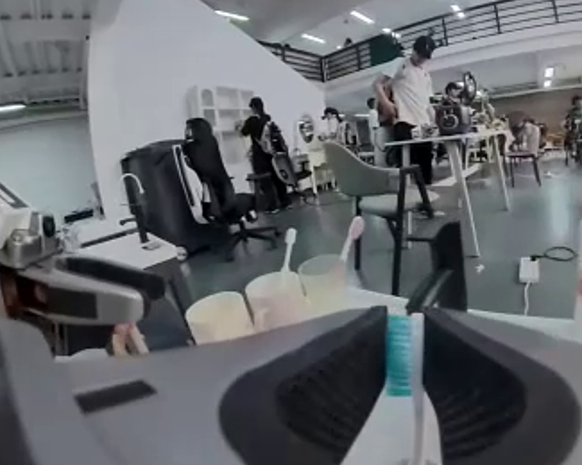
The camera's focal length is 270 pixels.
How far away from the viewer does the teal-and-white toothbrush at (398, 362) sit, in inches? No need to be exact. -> ~4 inches.
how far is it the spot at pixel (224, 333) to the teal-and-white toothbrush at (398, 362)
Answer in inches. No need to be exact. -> ~13 inches.
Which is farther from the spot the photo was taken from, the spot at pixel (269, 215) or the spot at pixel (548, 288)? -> The spot at pixel (269, 215).
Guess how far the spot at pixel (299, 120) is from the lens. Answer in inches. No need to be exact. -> ~204 inches.
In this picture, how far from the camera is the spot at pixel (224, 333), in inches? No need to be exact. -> ~15 inches.
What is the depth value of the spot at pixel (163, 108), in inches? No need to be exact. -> ~142 inches.
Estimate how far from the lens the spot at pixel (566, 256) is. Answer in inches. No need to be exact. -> ~39 inches.
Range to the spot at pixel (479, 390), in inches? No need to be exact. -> ~3 inches.
